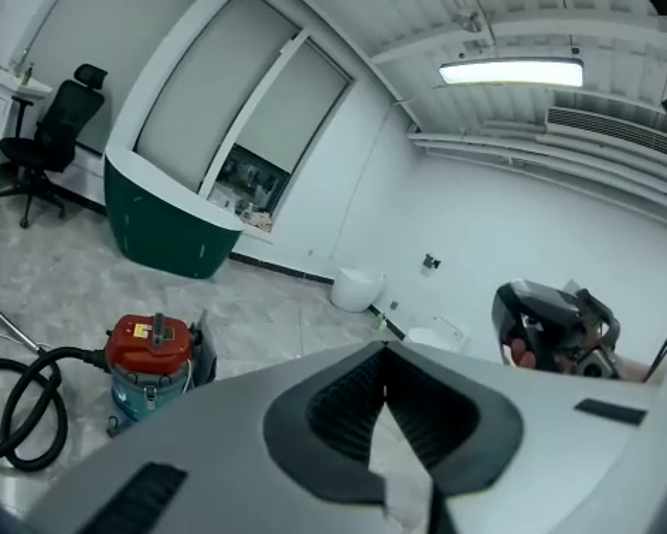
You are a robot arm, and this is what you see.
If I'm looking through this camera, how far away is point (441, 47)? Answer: About 119.0 centimeters.
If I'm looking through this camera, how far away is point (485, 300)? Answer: About 185.4 centimeters.
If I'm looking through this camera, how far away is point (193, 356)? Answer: About 75.4 centimeters.
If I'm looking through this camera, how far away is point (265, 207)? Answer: About 254.2 centimeters.
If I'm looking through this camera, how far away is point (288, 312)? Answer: About 204.6 centimeters.
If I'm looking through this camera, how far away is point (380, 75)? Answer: About 185.1 centimeters.
